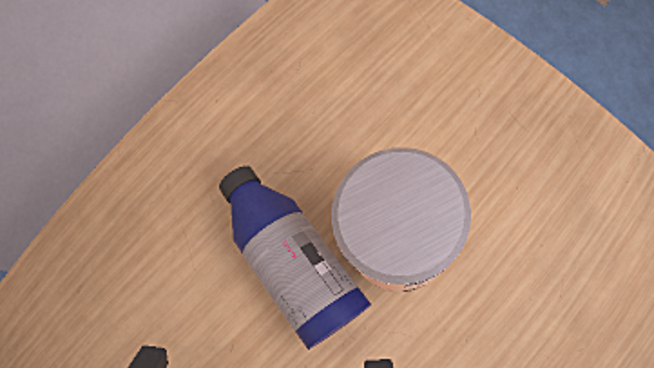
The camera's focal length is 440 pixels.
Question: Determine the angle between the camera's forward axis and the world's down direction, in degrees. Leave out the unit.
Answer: 18

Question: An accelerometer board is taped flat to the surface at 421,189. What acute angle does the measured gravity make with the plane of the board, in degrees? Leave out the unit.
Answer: 90

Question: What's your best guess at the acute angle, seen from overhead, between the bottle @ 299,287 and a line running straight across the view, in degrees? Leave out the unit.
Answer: 54

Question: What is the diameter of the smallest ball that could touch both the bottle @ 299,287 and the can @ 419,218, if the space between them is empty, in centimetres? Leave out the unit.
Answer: 0.7

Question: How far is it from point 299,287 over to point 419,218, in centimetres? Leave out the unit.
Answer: 9.8

